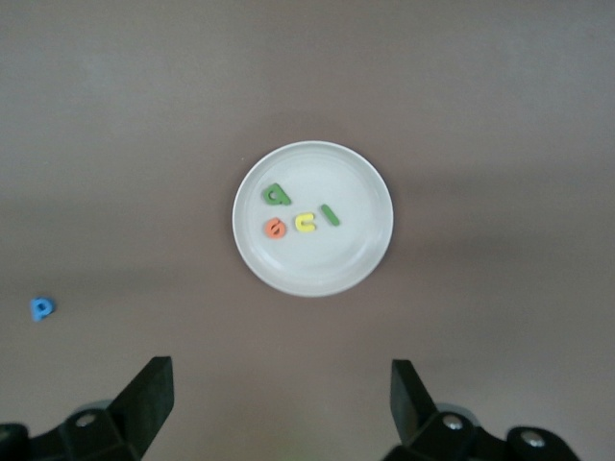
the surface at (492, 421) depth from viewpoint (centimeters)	58.2
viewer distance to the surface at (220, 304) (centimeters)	51.9
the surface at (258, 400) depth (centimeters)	56.7
